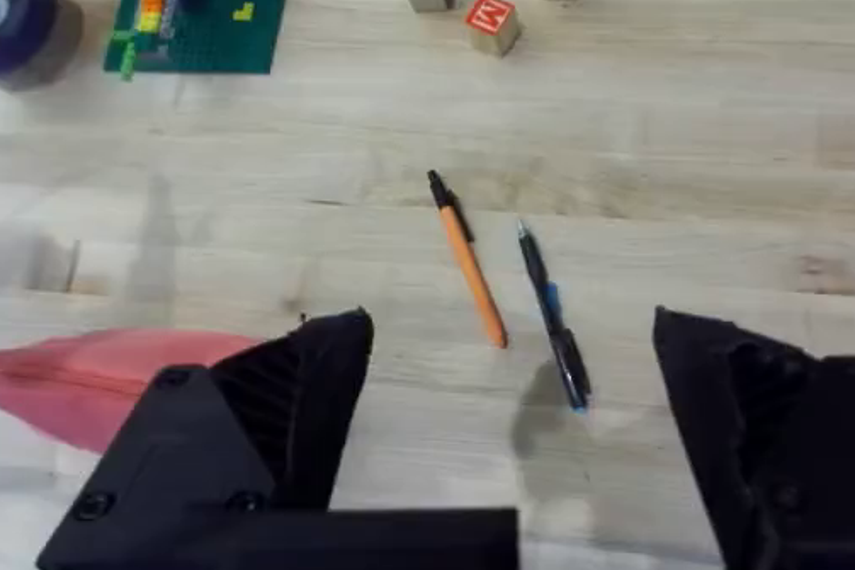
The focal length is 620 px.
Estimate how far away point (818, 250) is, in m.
0.425
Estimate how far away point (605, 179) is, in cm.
46.0
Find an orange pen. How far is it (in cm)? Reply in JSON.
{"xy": [473, 278], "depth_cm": 45.1}
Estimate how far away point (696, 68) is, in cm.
47.0
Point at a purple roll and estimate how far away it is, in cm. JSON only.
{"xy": [14, 17], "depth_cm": 51.7}
